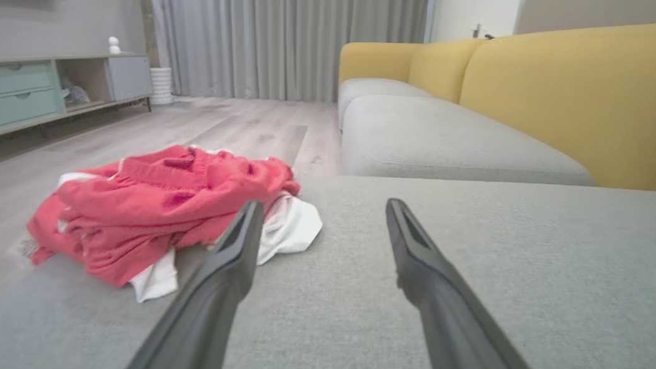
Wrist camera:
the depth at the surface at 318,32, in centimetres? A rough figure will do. approx. 348 centimetres
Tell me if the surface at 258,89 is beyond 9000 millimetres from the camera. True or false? false
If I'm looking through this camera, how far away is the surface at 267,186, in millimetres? approx. 288 millimetres
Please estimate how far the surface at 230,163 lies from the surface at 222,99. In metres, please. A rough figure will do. approx. 3.62 metres
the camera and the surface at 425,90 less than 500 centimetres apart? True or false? true
